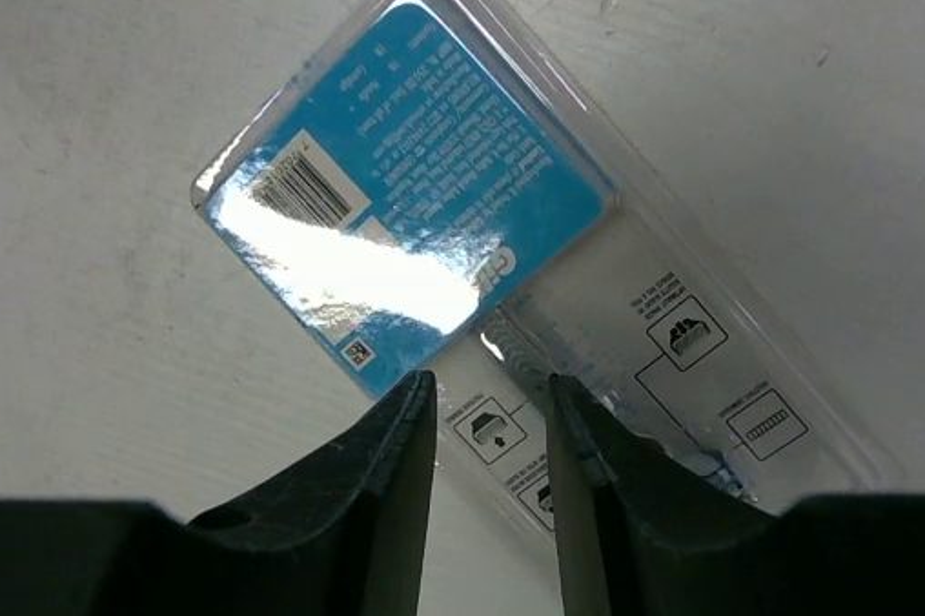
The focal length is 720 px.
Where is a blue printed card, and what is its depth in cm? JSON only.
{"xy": [408, 194], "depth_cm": 17.6}
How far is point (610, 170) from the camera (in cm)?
18.9
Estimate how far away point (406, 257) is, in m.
0.18
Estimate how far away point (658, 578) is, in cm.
4.7
